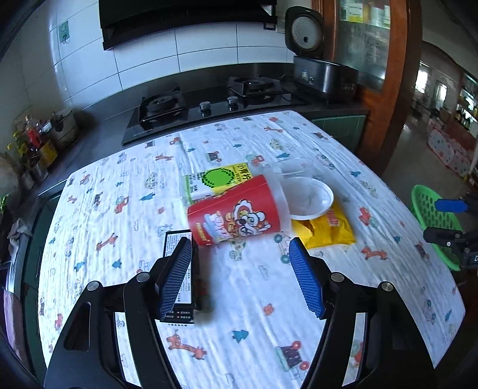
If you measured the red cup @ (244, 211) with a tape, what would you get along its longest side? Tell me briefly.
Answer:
4.6 inches end to end.
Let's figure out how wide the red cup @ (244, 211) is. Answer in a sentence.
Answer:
It measures about 2.4 inches.
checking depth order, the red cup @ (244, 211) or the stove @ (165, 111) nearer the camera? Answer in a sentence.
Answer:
The red cup is closer.
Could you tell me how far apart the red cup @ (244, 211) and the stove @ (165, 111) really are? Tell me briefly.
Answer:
Roughly 24.6 inches in a straight line.
